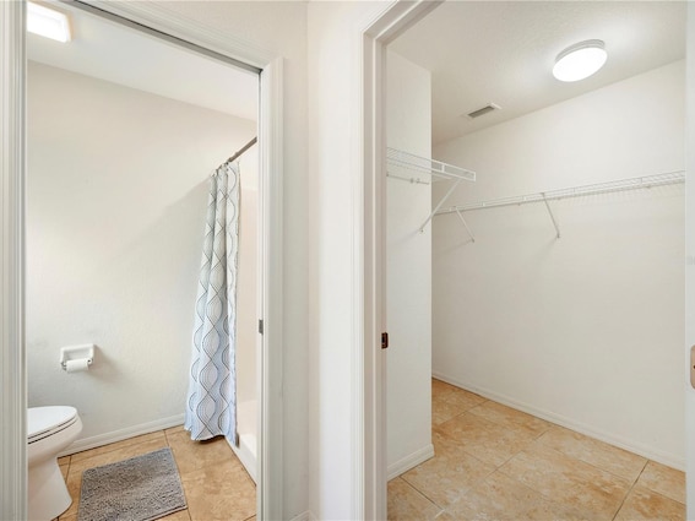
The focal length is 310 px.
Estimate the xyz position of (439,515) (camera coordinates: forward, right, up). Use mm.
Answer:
(1531, 452, -1266)

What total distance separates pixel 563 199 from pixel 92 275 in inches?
134

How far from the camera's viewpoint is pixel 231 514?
1477 millimetres

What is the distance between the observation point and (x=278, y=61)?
128cm

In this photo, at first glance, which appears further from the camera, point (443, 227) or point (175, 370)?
point (443, 227)

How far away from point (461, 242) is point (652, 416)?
5.76ft

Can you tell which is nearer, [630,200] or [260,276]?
[260,276]

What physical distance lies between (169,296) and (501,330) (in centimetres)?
276

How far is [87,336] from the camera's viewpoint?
1968 millimetres

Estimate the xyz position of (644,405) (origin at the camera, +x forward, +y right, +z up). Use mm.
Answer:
(2034, 1907, -934)

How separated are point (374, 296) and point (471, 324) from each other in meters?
2.17

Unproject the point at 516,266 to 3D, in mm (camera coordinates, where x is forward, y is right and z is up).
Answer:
(2643, 1429, -54)

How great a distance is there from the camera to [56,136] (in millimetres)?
1878

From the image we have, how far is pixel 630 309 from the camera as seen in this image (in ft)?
6.86

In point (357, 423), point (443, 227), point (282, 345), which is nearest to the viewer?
point (357, 423)

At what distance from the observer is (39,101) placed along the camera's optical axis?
183cm

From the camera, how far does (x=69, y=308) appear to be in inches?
75.4

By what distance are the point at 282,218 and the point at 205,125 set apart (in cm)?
166

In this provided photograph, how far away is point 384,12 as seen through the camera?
1025 mm

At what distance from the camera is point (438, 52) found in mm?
1820

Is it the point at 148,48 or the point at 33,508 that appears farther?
the point at 148,48

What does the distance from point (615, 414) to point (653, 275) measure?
3.18 ft

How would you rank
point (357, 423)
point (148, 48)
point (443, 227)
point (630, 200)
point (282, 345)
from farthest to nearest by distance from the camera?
point (443, 227) → point (630, 200) → point (148, 48) → point (282, 345) → point (357, 423)
